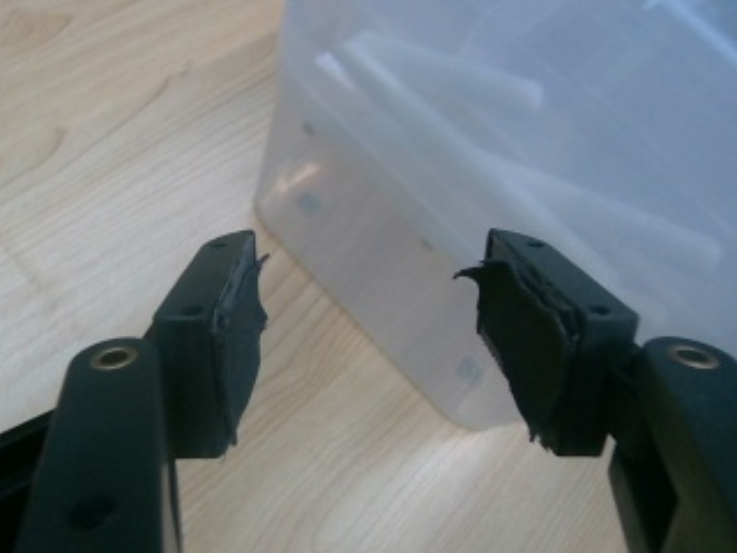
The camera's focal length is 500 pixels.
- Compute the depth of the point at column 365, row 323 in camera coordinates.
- 24.3 cm
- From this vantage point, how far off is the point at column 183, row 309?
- 7.7 cm
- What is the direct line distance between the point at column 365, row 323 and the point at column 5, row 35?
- 24.0 cm
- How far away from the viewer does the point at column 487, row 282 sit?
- 10.7 cm
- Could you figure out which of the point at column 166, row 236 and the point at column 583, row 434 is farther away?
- the point at column 166, row 236
